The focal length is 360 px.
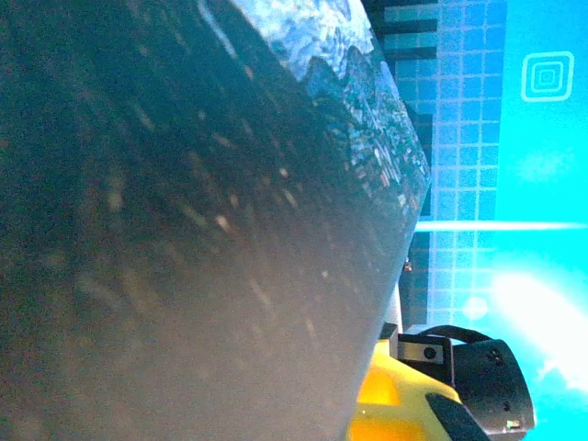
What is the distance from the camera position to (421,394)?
0.062 metres

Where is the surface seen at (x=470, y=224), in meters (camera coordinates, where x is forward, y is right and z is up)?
(0.623, 0.310, -0.008)

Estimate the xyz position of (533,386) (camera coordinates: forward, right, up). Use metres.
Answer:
(0.653, 0.442, -0.307)

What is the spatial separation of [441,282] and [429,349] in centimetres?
50.2

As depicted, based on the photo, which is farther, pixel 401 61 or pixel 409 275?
pixel 409 275

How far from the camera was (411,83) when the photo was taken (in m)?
0.600

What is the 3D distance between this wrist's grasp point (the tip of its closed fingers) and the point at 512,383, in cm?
19.6

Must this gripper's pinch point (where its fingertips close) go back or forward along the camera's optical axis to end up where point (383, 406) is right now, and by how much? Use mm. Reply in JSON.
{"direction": "back", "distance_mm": 35}

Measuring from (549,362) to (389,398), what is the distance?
0.768 meters

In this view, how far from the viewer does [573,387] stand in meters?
0.646

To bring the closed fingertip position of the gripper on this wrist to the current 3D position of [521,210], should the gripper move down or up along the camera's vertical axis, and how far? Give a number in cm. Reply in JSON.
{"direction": "up", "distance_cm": 5.0}

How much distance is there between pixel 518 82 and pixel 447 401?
2.212ft

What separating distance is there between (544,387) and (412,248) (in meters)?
0.357

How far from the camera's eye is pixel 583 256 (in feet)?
2.002

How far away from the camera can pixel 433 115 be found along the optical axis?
0.604 metres

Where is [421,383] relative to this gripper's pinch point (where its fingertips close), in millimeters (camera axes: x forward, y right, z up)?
(-28, 22, 4)

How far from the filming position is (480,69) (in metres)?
0.584

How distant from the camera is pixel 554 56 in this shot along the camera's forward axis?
56.9 centimetres

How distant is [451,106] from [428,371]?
0.532 meters

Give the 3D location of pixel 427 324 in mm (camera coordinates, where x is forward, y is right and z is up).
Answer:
(658, 247, -194)

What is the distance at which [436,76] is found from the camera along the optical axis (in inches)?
23.38

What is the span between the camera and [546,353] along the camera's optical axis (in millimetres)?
642

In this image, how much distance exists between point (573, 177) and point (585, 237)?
0.106 metres
